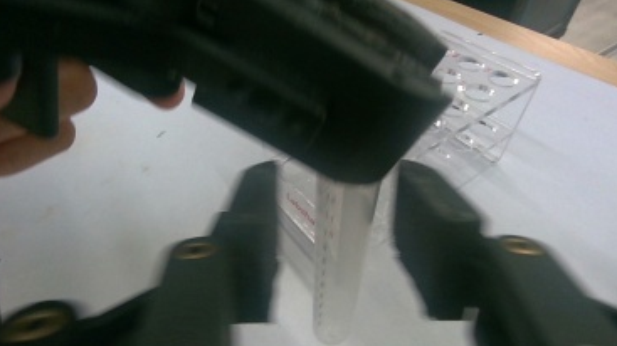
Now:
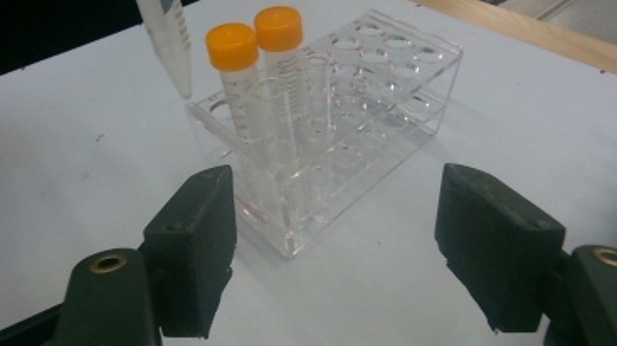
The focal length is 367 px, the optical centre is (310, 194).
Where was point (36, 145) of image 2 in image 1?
[101, 135]
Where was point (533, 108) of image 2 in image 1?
[603, 144]
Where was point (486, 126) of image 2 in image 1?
[551, 158]
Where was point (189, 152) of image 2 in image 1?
[246, 155]
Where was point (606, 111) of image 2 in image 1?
out of view
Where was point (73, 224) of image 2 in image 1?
[130, 213]
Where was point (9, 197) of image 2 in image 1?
[73, 181]
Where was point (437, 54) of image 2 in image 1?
[512, 79]
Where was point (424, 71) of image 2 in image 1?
[498, 94]
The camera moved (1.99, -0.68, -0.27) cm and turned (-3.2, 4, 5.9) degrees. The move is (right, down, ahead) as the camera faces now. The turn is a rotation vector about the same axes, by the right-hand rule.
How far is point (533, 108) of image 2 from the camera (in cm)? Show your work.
Match in image 1: (603, 144)
Lens distortion: small
With the camera's turn undone = (603, 144) rotated by (3.2, -4, -5.9) degrees = (559, 99)
Parallax in x = 559 - 533 = 26 px
Pixels from centre = 559 - 310 = 249 px
Depth = (focal length * move right - pixels from centre * move ahead) / parallax = (367 * 1.99 - 249 * (-0.27)) / 26 = (730.33 - (-67.23)) / 26 = 797.56 / 26 = 30.7 cm
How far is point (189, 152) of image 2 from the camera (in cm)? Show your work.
Match in image 1: (246, 155)
Lens distortion: small
With the camera's turn undone = (246, 155) rotated by (3.2, -4, -5.9) degrees = (214, 142)
Parallax in x = 214 - 189 = 25 px
Pixels from centre = 214 - 310 = -96 px
Depth = (focal length * move right - pixels from centre * move ahead) / parallax = (367 * 1.99 - (-96) * (-0.27)) / 25 = (730.33 - 25.92) / 25 = 704.41 / 25 = 28.2 cm
